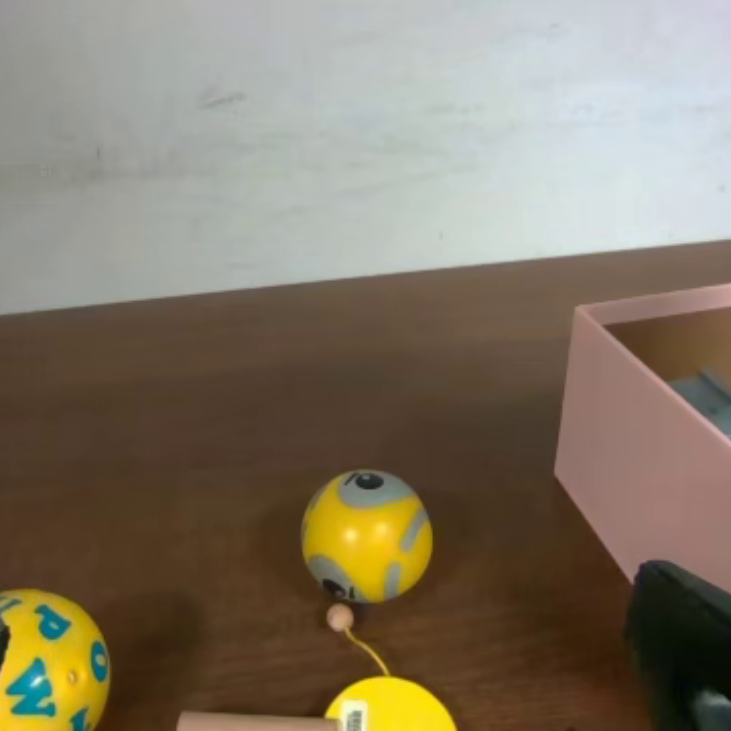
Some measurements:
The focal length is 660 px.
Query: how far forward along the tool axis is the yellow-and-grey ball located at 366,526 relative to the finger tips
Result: 14.1 centimeters.
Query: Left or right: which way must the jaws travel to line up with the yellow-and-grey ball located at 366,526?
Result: Right.
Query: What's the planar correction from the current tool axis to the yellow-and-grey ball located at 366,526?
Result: Right by 1.8 centimeters, down by 10.4 centimeters.
